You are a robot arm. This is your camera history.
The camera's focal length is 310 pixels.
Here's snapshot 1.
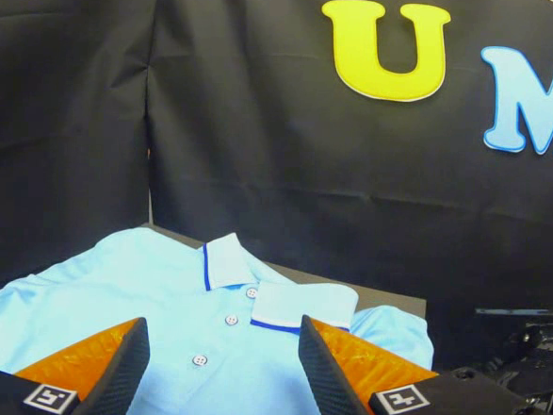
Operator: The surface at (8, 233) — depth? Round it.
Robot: 51 cm.
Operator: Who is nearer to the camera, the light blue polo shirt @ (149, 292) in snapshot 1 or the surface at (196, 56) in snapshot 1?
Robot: The light blue polo shirt @ (149, 292) in snapshot 1.
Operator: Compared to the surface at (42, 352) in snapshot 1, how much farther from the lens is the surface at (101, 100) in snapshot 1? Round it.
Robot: 47 cm.
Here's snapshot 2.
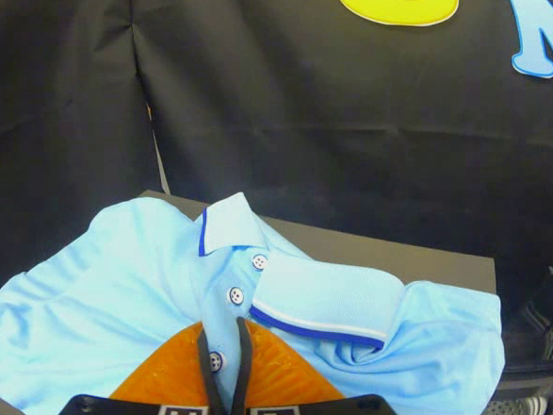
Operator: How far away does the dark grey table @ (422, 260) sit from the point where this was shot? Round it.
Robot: 24 cm.
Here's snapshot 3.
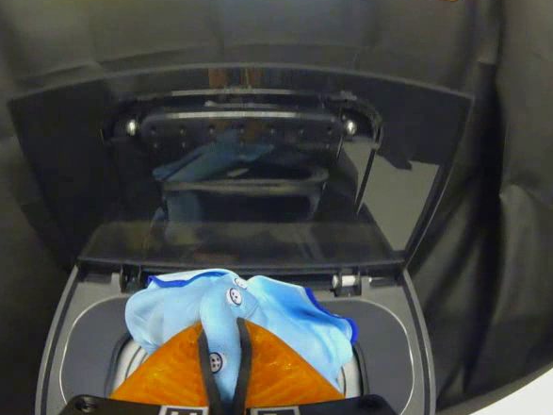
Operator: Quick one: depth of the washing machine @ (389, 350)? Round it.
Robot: 26 cm.
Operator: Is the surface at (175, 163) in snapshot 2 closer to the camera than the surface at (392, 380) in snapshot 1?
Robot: No.
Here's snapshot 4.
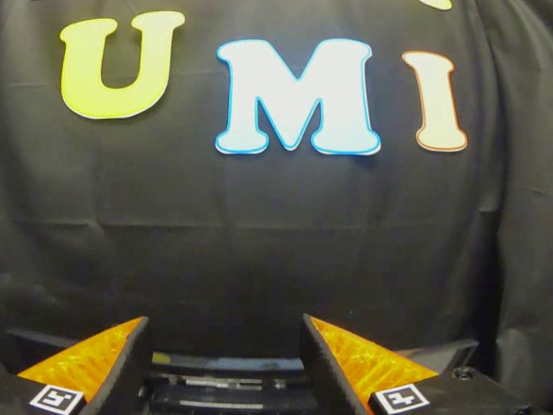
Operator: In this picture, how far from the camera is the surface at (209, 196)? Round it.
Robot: 65 cm.
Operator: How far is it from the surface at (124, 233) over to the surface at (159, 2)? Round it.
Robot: 66 cm.
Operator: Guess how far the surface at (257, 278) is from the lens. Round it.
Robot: 68 cm.
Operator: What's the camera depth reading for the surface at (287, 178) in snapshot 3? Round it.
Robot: 23 cm.
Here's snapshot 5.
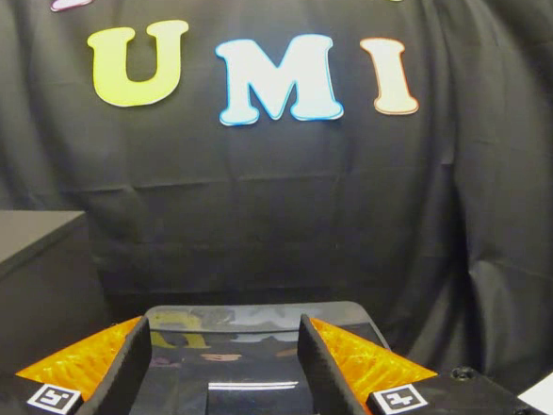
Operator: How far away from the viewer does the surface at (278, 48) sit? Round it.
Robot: 80 cm.
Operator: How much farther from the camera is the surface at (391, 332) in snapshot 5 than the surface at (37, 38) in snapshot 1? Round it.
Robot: 62 cm.
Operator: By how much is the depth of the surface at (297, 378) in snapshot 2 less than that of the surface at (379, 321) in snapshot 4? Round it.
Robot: 64 cm.
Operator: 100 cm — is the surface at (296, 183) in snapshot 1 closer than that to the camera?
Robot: Yes.
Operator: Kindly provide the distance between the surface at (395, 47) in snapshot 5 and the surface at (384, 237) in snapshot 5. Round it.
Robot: 72 cm.
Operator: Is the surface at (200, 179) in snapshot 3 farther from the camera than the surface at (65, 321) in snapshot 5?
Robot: No.
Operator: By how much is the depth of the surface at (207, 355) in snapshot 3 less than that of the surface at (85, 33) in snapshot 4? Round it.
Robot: 43 cm.
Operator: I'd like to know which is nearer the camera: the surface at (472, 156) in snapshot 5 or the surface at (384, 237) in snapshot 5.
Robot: The surface at (472, 156) in snapshot 5.
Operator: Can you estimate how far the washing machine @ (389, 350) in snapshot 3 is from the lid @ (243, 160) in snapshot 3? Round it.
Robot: 24 cm.
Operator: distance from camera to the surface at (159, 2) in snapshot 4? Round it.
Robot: 56 cm.
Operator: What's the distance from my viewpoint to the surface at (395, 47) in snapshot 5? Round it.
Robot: 83 cm.
